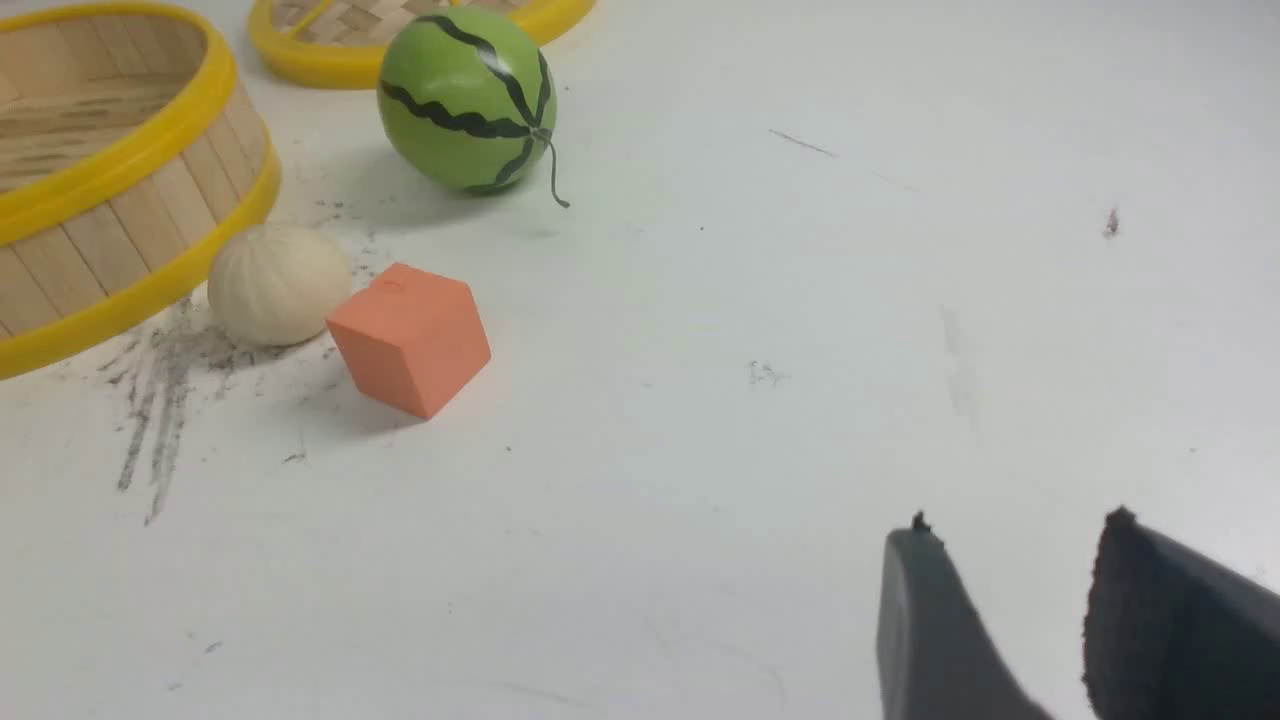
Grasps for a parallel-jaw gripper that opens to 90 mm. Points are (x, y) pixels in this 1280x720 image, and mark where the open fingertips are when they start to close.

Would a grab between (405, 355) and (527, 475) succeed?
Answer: No

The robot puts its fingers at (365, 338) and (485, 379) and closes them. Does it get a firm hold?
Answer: Yes

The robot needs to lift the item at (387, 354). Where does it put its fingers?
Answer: [[327, 354], [525, 360]]

